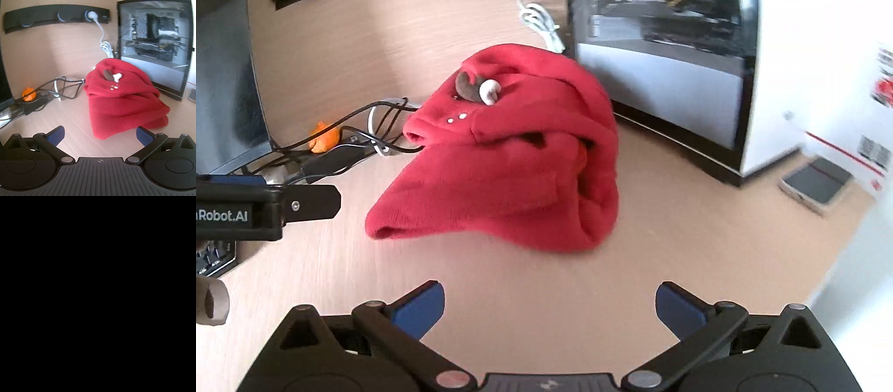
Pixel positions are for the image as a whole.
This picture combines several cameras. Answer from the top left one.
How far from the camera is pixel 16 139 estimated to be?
2.91 inches

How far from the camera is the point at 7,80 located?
0.738 feet

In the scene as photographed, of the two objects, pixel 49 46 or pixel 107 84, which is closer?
pixel 107 84

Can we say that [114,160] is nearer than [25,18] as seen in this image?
Yes

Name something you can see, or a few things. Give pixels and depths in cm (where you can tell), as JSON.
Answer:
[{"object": "red fleece garment", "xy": [124, 99], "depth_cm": 29.6}, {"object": "white cable", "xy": [106, 48]}, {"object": "black power strip", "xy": [54, 16], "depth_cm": 32.1}, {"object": "small brown-and-white applique", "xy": [111, 75], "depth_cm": 34.0}, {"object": "glass-sided computer case", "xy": [154, 45]}]

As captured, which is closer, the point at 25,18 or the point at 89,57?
the point at 25,18

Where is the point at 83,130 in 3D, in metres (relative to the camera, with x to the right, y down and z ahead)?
(-0.039, 0.085, 0.289)

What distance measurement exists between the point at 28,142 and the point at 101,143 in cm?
19.6

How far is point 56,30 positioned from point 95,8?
0.211m

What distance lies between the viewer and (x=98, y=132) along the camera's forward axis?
23.7 cm

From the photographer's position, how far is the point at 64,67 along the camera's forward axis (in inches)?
18.03

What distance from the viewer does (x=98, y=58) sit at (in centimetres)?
55.9

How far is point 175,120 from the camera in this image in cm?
29.4

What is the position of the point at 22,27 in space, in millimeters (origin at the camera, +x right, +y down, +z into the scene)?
(-261, -245, 272)

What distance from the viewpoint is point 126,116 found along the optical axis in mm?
252

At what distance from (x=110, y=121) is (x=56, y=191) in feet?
0.714

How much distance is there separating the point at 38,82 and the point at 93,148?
0.329 metres

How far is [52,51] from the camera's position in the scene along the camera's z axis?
39.7 cm
